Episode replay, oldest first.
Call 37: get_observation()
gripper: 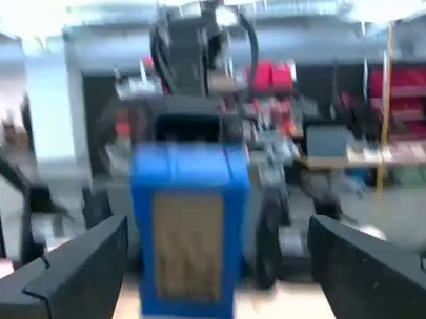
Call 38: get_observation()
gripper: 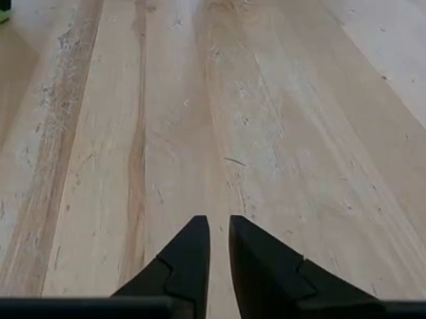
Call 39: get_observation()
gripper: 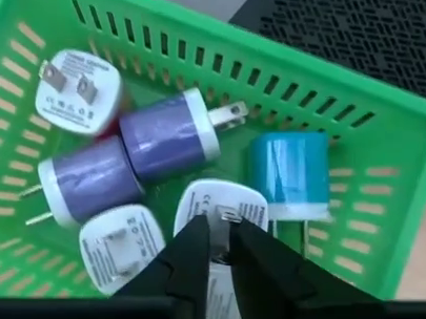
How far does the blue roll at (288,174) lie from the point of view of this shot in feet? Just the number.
0.5
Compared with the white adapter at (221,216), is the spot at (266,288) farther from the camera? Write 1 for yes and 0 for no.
0
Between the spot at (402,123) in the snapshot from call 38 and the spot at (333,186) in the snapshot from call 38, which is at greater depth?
spot at (402,123) in the snapshot from call 38
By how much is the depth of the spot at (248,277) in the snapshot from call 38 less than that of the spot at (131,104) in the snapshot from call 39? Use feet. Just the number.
0.2
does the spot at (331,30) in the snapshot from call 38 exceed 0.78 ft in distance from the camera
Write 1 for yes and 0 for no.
1
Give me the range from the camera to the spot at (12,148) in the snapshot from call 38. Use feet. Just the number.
0.7
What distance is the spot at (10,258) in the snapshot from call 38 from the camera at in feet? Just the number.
0.5
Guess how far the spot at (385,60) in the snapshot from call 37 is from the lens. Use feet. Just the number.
14.0
